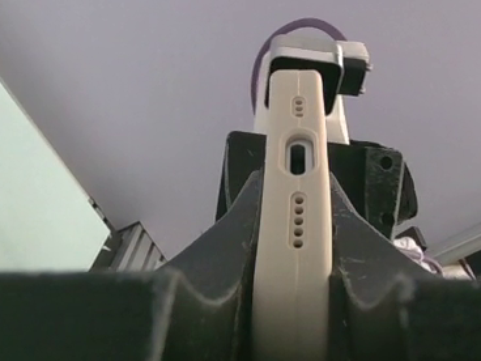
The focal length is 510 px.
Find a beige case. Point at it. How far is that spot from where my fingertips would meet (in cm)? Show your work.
Where the fingertips would meet: at (293, 179), depth ~ 14.9 cm
Beige case: at (290, 297), depth ~ 8.7 cm
Forward = object depth - fingertip depth = 8.7 - 14.9 = -6.2 cm
Right of the fingertips ~ 0.0 cm
Down from the fingertips ~ 1.3 cm
Total distance = sqrt(forward**2 + right**2 + down**2) = sqrt((-6.2)**2 + 0.0**2 + 1.3**2) = 6.3 cm
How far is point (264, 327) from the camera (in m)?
0.084
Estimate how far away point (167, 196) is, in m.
0.870
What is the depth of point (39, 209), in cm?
66.2
